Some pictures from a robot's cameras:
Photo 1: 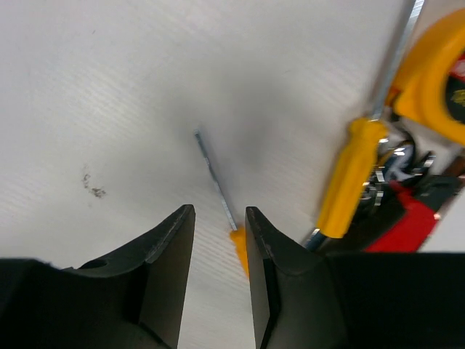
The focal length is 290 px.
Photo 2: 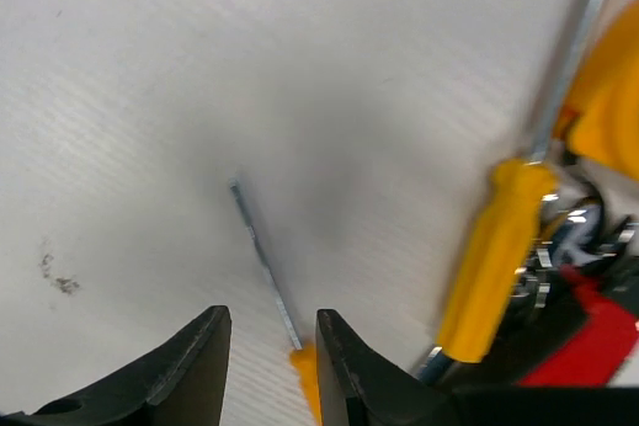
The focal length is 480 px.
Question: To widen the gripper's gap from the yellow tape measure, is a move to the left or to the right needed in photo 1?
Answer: Left

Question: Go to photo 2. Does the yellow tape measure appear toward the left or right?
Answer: Right

